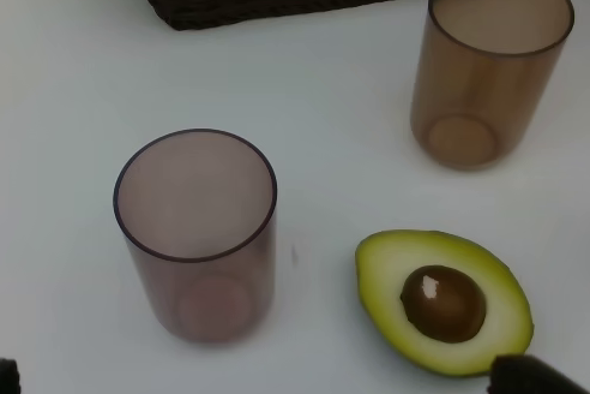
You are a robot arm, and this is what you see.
Q: How broad is the avocado near x=445, y=300 in centimeters? No need to be exact. Digits only.
A: 8
Q: What's the camera's distance to the cup near x=194, y=234 in centimeters? No need to be exact. Digits only.
A: 40
Q: camera to the avocado near x=445, y=300 distance pls
(Unit: centimeters) No need to be exact. Digits only.
A: 34
